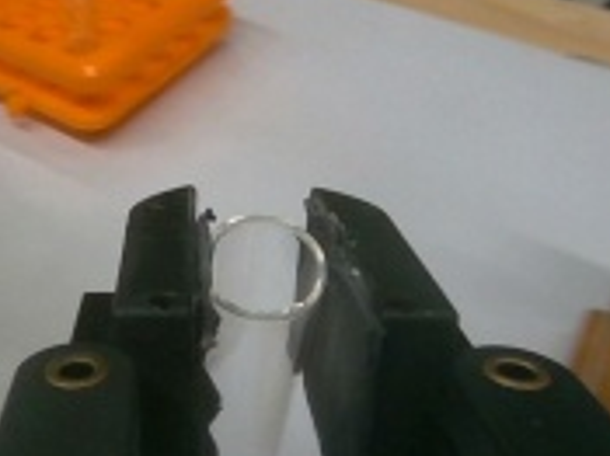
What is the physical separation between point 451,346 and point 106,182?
29.1 centimetres

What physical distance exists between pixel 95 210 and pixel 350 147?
4.93 inches

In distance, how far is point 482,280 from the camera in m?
0.32

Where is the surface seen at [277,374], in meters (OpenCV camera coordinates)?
(-0.004, 0.017, 0.089)

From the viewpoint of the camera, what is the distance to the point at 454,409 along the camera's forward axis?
0.240 feet

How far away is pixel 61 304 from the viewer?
0.29 metres

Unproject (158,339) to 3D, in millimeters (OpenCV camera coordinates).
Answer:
(-15, 11, 75)

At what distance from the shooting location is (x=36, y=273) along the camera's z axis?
1.000 feet

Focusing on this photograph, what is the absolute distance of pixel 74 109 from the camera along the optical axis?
35.0 centimetres

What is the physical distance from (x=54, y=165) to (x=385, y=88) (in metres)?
0.18

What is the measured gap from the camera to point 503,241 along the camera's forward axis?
1.096ft

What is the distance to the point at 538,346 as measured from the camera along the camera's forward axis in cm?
29.7

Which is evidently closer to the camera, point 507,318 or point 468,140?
point 507,318

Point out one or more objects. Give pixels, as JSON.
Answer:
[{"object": "uncapped clear tube", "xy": [256, 356]}]

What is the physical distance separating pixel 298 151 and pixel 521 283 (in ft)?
0.39

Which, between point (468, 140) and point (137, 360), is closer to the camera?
point (137, 360)

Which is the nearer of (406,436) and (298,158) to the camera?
(406,436)

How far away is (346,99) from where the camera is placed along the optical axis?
1.313 feet
